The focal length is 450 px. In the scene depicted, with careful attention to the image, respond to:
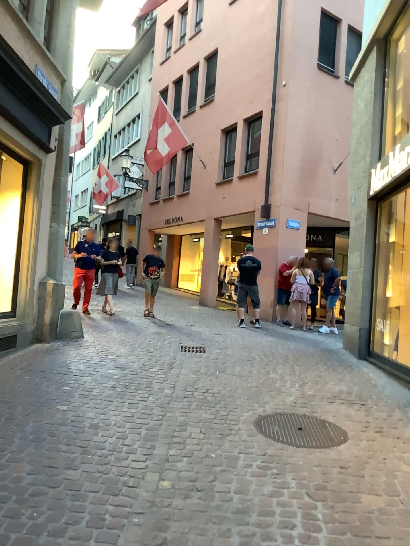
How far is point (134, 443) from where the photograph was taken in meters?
3.08

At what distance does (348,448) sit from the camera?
10.6ft

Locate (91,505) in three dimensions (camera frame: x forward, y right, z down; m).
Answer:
(2.30, -0.57, 1.21)

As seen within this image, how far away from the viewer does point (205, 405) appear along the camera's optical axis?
13.1 feet

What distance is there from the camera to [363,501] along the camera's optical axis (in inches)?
97.8

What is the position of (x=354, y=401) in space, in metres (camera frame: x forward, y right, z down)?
(4.38, 1.45, 1.30)

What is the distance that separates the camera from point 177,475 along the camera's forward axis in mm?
2672

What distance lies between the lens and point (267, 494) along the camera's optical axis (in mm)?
2496

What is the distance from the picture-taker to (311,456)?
10.1ft

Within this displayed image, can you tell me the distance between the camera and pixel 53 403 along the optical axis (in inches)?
145

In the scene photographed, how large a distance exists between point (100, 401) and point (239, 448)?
136 cm

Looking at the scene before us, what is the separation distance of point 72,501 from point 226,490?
0.83m

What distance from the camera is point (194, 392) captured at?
436cm

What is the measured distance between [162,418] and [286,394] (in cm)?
143

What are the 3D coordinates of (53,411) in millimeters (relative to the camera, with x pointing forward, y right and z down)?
(3510, -1168, 1121)
